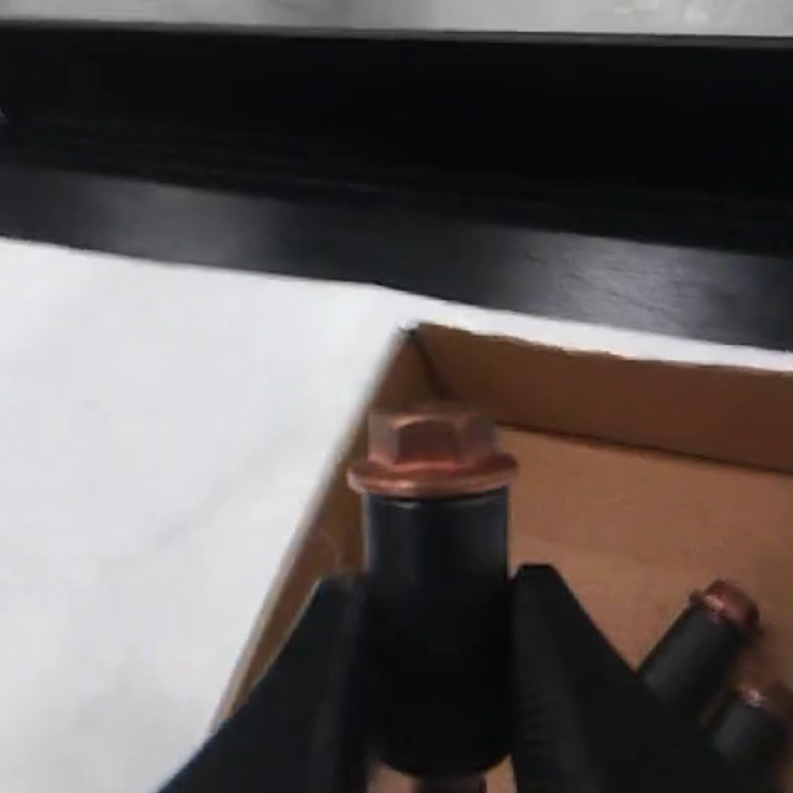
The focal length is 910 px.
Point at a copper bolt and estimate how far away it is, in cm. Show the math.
Location: (430, 452)
Edge pixels: (432, 405), (432, 497)
Span in the image = 497 − 405 = 92 px
Actual span ≈ 1.1 cm
Depth = focal length × actual span / span in the image = 910 × 1.1 / 92 = 10.9 cm
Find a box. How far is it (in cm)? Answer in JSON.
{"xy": [674, 476], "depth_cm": 29.7}
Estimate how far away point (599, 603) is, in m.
0.277
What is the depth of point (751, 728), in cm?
24.7
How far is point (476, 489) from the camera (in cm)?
10.3
